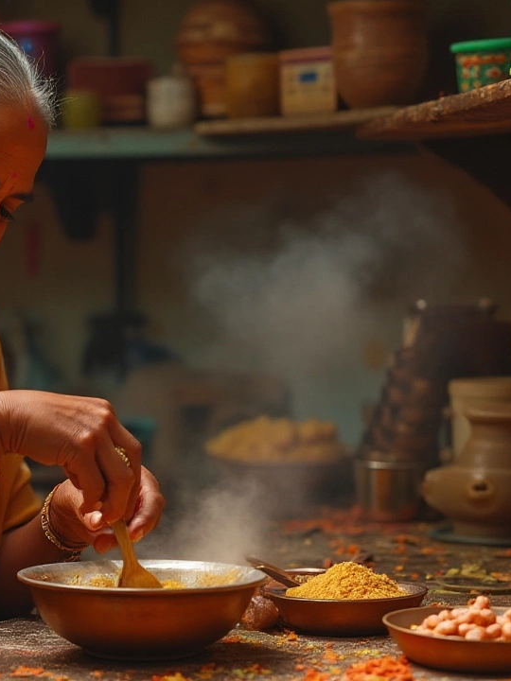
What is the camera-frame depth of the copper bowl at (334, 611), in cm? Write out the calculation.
Edges: (261, 592), (427, 592)
Physical size across the view ≈ 26.2 cm
Apparent size = 427 - 261 = 166 px
Focal length ≈ 1280 px
Depth = focal length · physical size / apparent size = 1280 · 26.2 / 166 = 202.0 cm
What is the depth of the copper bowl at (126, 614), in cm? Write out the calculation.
Edges: (18, 579), (265, 579)
Physical size across the view ≈ 35.1 cm
Apparent size = 265 - 18 = 247 px
Depth = focal length · physical size / apparent size = 1280 · 35.1 / 247 = 181.9 cm
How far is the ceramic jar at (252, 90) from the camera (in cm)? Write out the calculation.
Edges: (252, 52), (252, 118)
Physical size across the view ≈ 21.5 cm
Apparent size = 118 - 52 = 66 px
Depth = focal length · physical size / apparent size = 1280 · 21.5 / 66 = 417.0 cm
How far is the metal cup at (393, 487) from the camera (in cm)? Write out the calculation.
Edges: (354, 469), (424, 469)
Physical size across the view ≈ 20.8 cm
Apparent size = 424 - 354 = 70 px
Depth = focal length · physical size / apparent size = 1280 · 20.8 / 70 = 380.3 cm
